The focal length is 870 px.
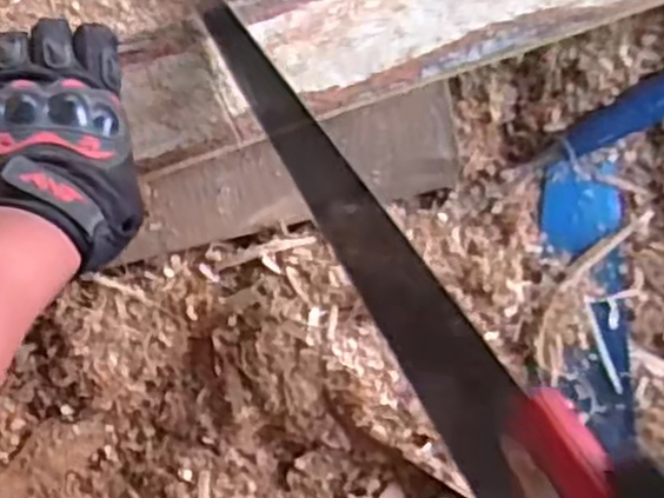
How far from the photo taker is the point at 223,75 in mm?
497

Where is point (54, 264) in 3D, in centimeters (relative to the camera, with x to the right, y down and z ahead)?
(-12.2, 0.7, 36.9)

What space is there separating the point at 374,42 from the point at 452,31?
1.73 inches

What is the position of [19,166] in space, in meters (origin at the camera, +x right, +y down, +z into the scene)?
(-0.147, -0.039, 0.390)

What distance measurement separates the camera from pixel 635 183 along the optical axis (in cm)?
62.3

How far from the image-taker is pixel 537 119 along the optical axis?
60.4 centimetres

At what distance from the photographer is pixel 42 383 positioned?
51.0 centimetres

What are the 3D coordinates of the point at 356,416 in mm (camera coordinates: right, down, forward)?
(7, 98, 549)

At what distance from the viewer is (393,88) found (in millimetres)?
521

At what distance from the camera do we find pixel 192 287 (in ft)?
1.72

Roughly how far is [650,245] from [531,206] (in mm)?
76

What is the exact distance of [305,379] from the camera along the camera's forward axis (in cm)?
54.1

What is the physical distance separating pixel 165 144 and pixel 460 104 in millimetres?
202

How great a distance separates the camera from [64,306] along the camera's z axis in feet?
1.63

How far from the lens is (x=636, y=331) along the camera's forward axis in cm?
61.8
